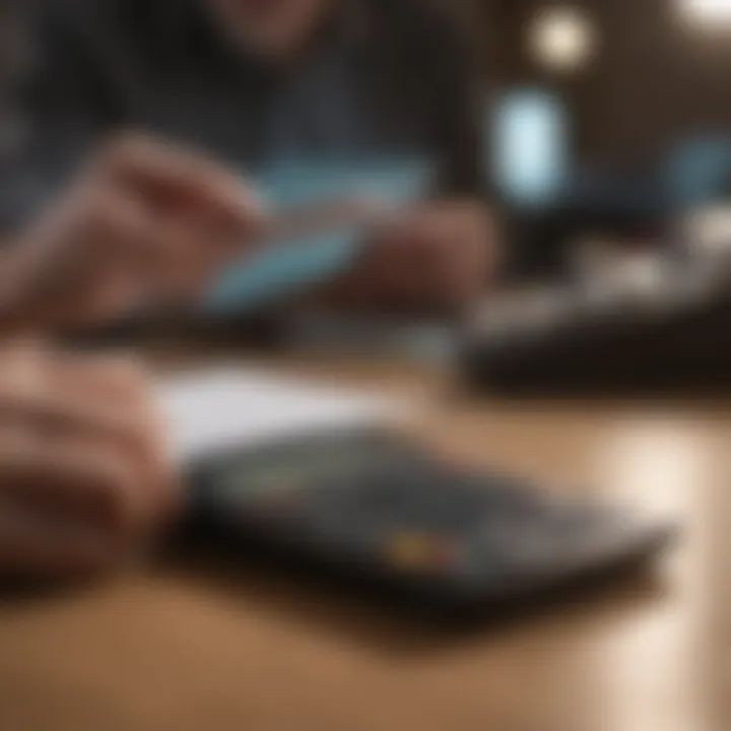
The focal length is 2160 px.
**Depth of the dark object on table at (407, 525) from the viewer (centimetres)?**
69.1

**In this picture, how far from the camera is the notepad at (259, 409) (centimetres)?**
84.8

